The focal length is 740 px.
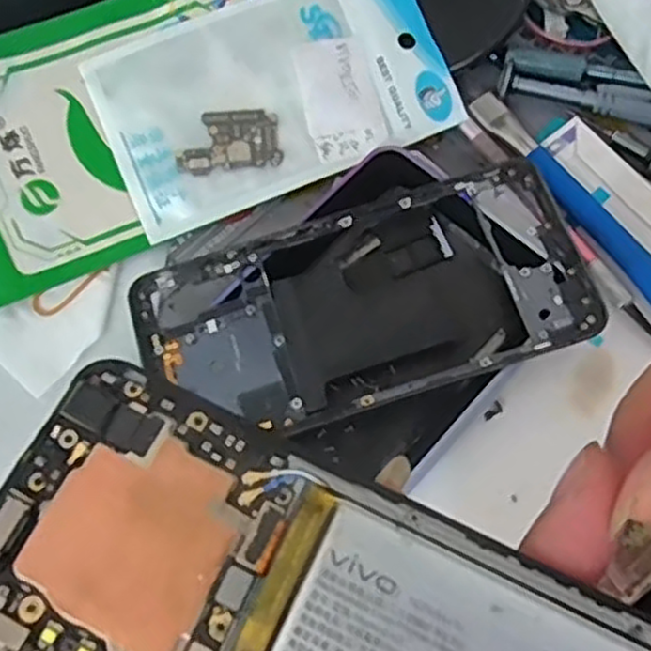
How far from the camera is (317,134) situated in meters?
0.300

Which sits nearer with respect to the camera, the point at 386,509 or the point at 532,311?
the point at 386,509

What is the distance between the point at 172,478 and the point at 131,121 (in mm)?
199

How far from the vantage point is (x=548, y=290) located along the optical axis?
263 mm

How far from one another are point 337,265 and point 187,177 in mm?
73

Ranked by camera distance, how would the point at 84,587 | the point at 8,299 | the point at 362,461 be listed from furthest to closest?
the point at 8,299 > the point at 362,461 > the point at 84,587

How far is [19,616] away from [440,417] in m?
0.159

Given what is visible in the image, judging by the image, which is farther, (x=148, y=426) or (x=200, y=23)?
(x=200, y=23)

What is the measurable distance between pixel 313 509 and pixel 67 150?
0.216 metres

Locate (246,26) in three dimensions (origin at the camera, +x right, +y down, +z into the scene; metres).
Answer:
(-0.032, -0.122, 0.297)

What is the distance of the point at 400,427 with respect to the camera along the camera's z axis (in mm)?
261

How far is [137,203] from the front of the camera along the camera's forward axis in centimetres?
29.6

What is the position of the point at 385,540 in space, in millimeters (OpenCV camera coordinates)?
(11, 38, 133)

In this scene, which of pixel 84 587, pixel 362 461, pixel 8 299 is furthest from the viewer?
pixel 8 299

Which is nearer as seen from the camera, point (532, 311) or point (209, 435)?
point (209, 435)

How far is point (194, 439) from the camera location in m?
0.140

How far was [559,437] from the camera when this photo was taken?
0.866 ft

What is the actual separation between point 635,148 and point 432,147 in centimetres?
8.4

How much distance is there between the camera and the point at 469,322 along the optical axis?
271 mm

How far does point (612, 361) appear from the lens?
270mm

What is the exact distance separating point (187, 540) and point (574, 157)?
0.235 meters

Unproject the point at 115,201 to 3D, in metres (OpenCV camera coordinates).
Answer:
(-0.085, -0.050, 0.298)

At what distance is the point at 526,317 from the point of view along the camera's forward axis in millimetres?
261
